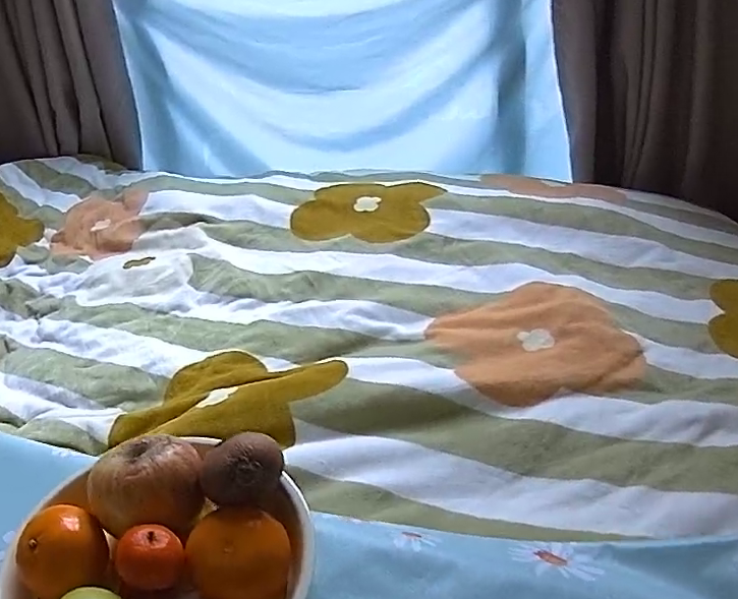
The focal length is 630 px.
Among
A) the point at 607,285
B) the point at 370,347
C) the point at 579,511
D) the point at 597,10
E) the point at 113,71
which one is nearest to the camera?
the point at 579,511

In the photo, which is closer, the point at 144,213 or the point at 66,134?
the point at 144,213

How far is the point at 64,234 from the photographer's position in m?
1.27

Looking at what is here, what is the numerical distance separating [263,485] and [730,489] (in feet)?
1.61

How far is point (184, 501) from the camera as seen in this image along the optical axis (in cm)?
32.6

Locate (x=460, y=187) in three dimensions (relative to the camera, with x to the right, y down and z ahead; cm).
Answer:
(17.6, -22.2, 119.7)

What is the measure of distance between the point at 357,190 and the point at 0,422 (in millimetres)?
761

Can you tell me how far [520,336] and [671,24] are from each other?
830 millimetres

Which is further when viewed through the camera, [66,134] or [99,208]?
[66,134]

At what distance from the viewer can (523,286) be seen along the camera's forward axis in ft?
2.98

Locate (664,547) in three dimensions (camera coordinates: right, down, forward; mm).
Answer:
(188, 142, 337)

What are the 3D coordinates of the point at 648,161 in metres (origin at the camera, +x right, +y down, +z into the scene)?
(0.612, -0.341, 1.279)

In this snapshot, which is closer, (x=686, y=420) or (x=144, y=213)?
(x=686, y=420)

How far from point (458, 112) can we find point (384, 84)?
189 millimetres

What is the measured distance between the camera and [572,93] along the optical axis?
129.1 centimetres

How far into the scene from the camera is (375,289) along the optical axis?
93.7 centimetres

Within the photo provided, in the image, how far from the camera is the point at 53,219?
132.2 centimetres

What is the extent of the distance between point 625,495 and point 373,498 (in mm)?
260

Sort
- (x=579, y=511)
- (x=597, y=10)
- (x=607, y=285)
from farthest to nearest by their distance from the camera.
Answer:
(x=597, y=10) > (x=607, y=285) > (x=579, y=511)

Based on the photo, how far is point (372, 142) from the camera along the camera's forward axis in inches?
61.74

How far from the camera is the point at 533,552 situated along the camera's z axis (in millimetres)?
351

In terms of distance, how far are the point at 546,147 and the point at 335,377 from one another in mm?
1027

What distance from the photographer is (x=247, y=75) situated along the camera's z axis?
60.85 inches
